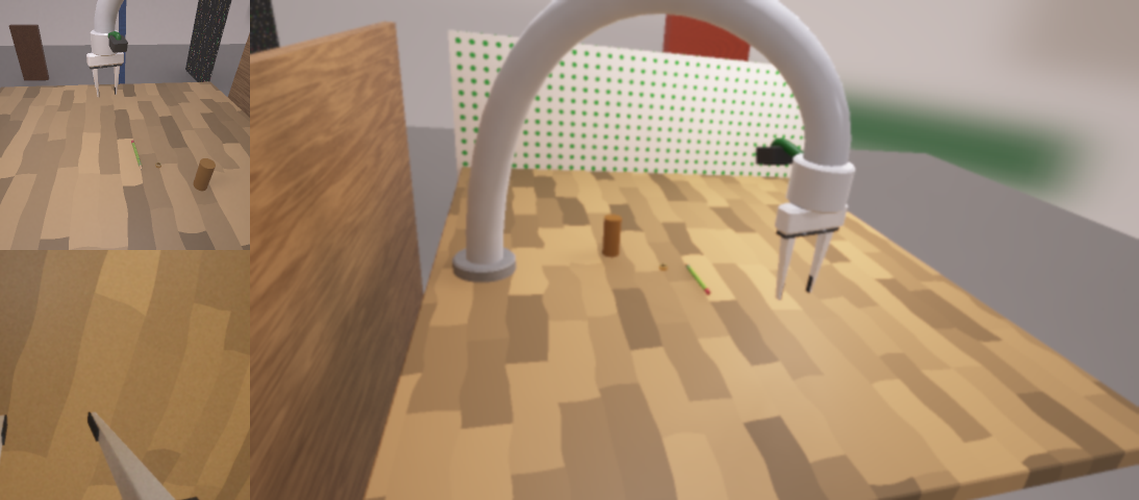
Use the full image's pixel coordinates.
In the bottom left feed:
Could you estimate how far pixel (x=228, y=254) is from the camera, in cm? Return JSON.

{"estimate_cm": 25.7}

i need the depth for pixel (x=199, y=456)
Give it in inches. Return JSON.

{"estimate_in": 12.3}

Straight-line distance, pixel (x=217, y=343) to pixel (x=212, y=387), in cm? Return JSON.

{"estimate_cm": 4.5}

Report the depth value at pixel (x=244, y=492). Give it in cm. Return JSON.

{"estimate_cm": 37.1}

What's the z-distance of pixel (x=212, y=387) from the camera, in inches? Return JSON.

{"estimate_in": 11.4}

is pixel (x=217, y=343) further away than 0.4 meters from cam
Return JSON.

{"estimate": false}

